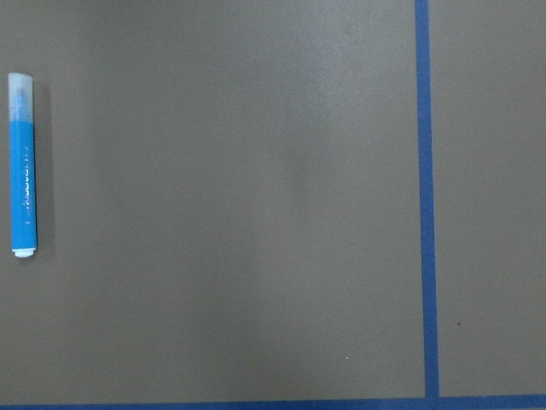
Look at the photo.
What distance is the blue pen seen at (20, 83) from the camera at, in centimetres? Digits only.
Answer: 28.7
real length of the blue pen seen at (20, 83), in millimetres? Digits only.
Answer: 134
